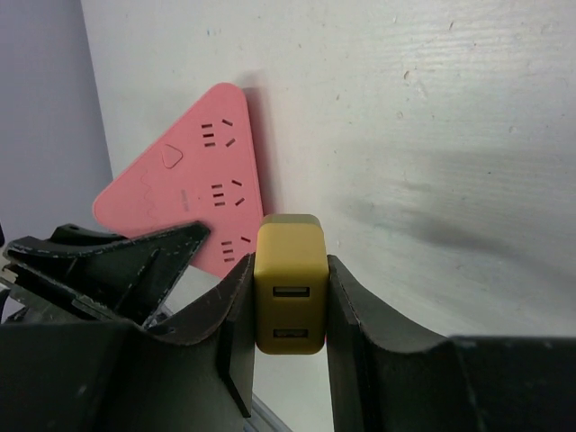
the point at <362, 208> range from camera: 0.210 m
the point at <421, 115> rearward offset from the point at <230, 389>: 0.088 m
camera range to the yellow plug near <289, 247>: 0.128 m
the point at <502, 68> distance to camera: 0.140 m
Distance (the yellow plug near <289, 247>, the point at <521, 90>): 0.109 m
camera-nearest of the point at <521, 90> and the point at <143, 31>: The point at <521, 90>
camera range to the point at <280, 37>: 0.227 m
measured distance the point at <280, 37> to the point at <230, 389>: 0.215 m
